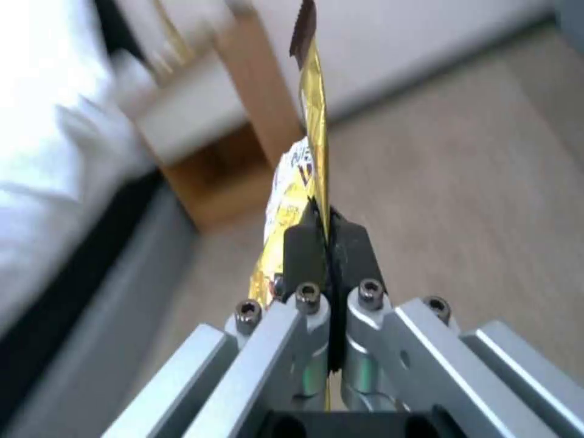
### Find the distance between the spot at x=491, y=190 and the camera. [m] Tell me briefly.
0.640 m.

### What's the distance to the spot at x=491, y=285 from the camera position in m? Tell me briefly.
Around 0.521 m.

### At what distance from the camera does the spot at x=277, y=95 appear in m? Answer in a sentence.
That's 1.050 m.

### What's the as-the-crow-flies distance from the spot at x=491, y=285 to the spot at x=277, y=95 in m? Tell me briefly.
approx 0.789 m

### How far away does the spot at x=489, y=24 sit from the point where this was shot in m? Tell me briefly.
0.905 m from the camera.

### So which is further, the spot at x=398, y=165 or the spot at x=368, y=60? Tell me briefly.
The spot at x=368, y=60, by depth.

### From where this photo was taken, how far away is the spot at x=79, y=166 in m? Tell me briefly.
Looks like 0.740 m.

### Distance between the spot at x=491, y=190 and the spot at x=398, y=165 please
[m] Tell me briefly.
Estimated: 0.251 m.

